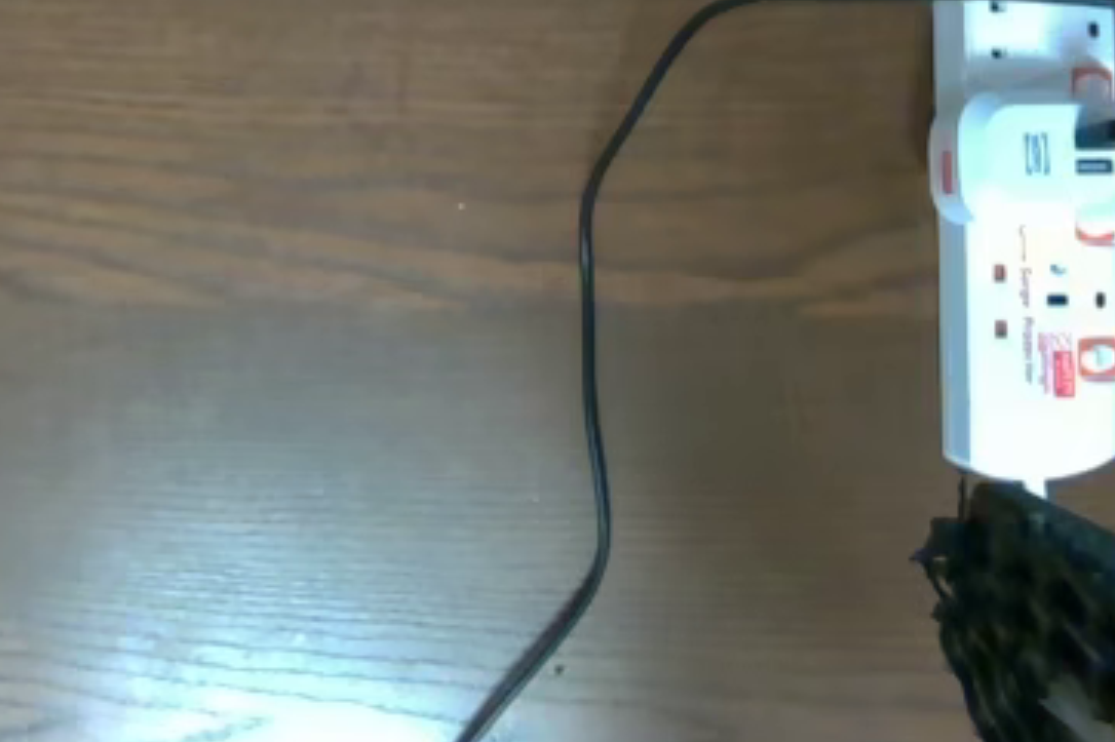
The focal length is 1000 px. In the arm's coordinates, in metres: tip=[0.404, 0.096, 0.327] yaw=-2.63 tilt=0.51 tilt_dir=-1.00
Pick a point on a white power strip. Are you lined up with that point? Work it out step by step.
White power strip: at (1033, 337)
Going straight down, the gripper lands at: (444, 377)
Offset right in the picture ≈ 0.235 m
Offset up in the picture ≈ 0.018 m
Picture right, in the arm's axes = (cos(yaw), sin(yaw)) = (cos(-2.63), sin(-2.63)) = (-0.872, -0.490)
Picture up, in the arm's axes = (-sin(yaw), cos(yaw)) = (0.490, -0.872)
Move = offset right × picture right + offset up × picture up = 0.235 × (-0.872, -0.490) + 0.018 × (0.490, -0.872) = (-0.196, -0.131) m
Goal = tip + move = (0.404, 0.096) + (-0.196, -0.131) = (0.208, -0.035) m
Distance to move = √((-0.196)² + (-0.131)²) = 0.236 m
Lined up (within 0.02 m)? 0.236 ≥ 0.02, so no
